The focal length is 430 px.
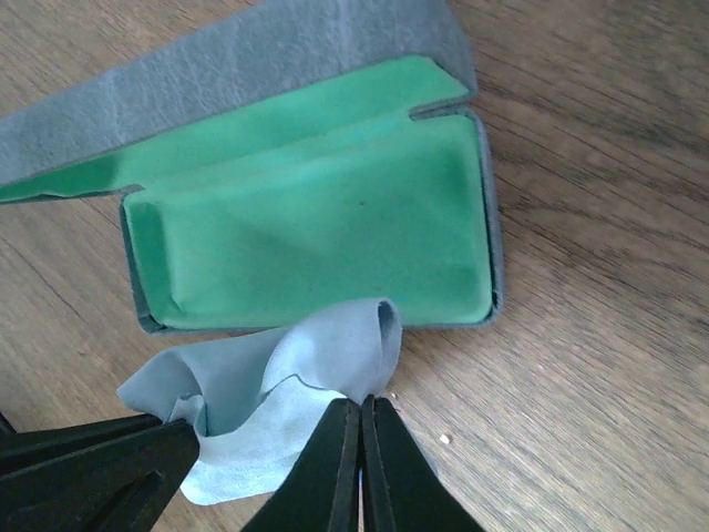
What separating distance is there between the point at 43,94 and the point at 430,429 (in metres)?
0.262

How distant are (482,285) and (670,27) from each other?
0.283ft

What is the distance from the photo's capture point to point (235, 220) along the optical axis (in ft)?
0.613

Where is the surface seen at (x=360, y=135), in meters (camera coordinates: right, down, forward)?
(0.003, -0.043, 0.144)

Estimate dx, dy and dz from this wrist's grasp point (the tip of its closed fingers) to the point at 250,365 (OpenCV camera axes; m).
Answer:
(-0.036, 0.000, 0.053)

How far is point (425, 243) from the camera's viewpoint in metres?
0.150

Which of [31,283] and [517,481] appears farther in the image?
[31,283]

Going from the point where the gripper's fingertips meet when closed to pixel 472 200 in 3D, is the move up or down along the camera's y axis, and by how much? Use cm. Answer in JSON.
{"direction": "up", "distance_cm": 5.5}

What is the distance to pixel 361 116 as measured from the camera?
0.129 meters

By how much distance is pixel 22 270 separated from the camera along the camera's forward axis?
0.870 ft

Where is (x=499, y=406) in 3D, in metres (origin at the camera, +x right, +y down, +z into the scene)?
(0.051, 0.049, 0.150)

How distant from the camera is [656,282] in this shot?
125 millimetres

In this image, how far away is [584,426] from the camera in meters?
0.139

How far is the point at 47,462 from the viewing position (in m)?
0.105

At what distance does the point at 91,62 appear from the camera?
216mm

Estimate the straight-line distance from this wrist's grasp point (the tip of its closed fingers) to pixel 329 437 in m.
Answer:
0.023

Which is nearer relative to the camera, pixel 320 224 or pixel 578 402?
pixel 578 402

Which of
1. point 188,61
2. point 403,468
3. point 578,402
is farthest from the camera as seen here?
point 578,402

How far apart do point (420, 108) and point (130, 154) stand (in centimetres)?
9.2

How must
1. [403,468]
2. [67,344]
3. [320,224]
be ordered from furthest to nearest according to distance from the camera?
[67,344]
[320,224]
[403,468]

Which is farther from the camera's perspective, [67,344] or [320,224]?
[67,344]

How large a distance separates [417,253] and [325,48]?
0.295ft

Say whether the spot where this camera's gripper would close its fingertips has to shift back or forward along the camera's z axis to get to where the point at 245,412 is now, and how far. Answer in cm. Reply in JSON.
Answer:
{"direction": "forward", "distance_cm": 4.6}

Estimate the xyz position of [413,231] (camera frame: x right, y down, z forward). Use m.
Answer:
(0.021, -0.012, 0.152)

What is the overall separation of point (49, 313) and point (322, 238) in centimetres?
19.8

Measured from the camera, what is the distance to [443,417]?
0.522 ft

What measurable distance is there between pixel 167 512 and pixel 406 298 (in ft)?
0.626
